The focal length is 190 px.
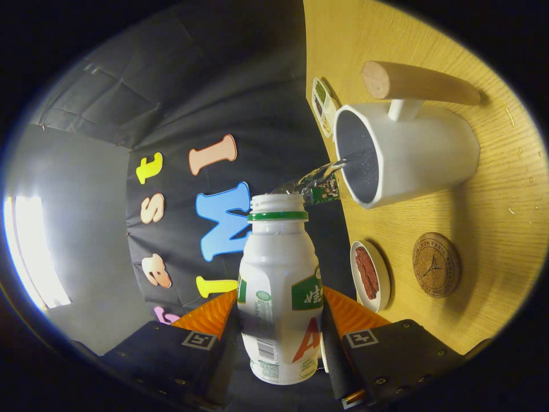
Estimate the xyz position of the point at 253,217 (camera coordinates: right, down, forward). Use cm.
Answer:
(-1.3, 0.7, 10.9)

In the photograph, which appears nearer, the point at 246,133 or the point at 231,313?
the point at 231,313

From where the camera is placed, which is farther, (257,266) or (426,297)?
(426,297)

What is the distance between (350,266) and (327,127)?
60.7 cm

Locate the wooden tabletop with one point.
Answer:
(507, 189)

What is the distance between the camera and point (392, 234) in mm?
282

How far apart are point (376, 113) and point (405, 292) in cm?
32.6

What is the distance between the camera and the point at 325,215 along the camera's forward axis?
0.751 meters

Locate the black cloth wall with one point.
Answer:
(233, 86)

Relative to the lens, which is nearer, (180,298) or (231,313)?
(231,313)

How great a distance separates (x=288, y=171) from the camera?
83.9 centimetres

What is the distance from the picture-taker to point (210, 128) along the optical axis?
0.959 meters

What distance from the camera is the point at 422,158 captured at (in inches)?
3.18

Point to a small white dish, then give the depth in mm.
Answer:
[377, 269], 297 mm

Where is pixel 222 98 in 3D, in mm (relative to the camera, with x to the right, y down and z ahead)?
(-318, -730, 910)

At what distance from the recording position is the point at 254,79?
34.27 inches

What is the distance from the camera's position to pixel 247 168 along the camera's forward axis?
890mm

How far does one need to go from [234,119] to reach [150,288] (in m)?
1.291

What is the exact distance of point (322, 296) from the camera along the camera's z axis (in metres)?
0.105

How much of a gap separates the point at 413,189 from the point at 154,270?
4.138 ft
